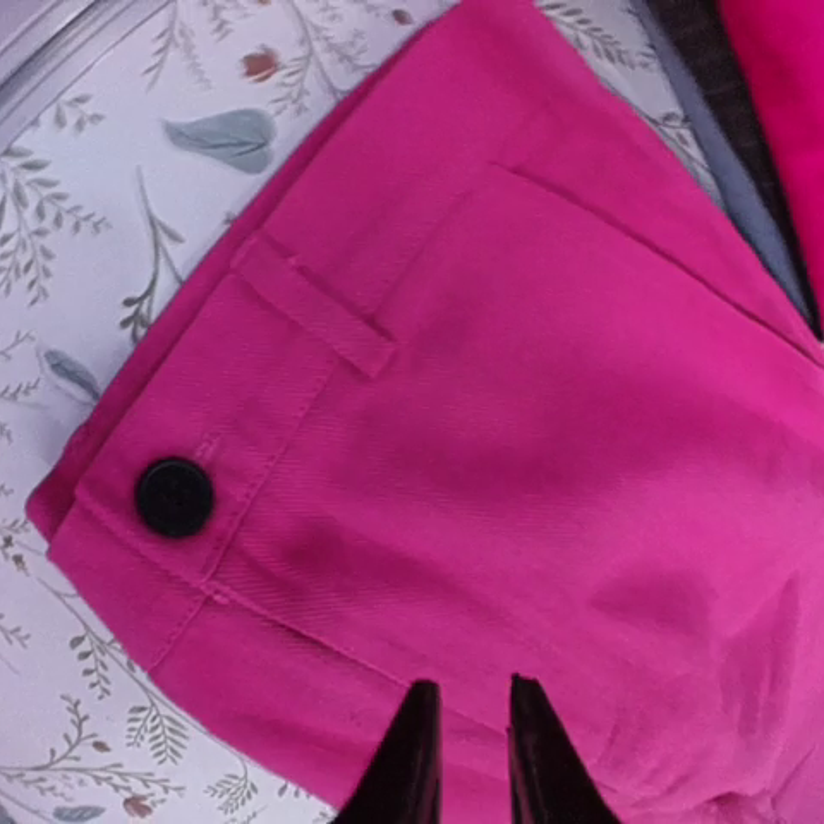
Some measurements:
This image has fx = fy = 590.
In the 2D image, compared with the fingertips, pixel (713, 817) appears lower.
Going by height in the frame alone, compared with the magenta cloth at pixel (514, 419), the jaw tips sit lower.
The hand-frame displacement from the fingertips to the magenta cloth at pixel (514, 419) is 12mm right, 9mm up and 91mm forward.
